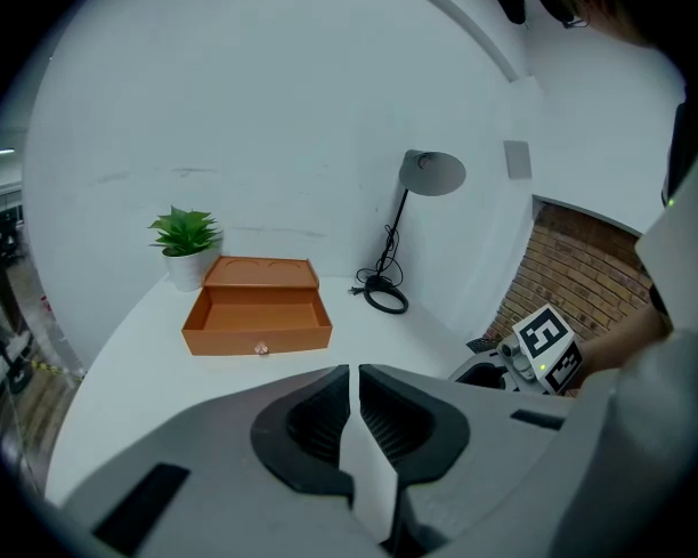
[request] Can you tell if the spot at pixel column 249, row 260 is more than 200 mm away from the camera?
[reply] Yes.
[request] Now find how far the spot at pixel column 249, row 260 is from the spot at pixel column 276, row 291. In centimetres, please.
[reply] 13.4 cm.
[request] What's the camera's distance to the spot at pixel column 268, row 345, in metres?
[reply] 0.256 m.
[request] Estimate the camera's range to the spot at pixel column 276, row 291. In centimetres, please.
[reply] 35.8 cm.
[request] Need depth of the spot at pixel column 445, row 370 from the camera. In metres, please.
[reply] 0.314 m.
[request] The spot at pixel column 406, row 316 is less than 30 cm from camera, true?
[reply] No.
